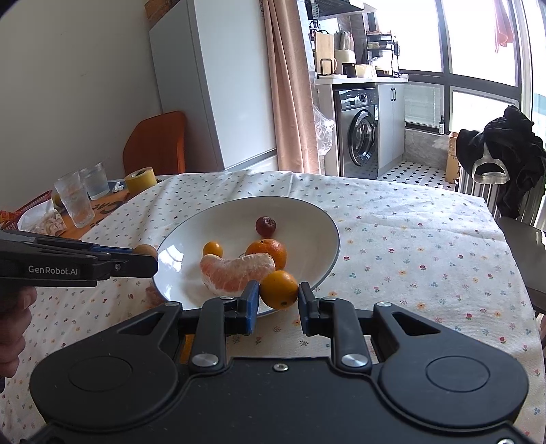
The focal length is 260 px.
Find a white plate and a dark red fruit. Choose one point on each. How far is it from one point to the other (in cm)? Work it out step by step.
White plate: at (310, 236), depth ≈ 29.2 cm
Dark red fruit: at (266, 225), depth ≈ 31.6 cm
Gap across the image ≈ 5.3 cm
Depth gap = 31.6 − 29.2 = 2.4 cm
Total distance = √(gap across the image² + depth gap²) = √(5.3² + 2.4²) = 5.8 cm
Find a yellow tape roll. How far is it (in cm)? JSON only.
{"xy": [139, 181], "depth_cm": 53.9}
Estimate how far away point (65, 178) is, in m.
0.415
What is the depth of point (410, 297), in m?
0.216
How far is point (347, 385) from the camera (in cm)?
4.7
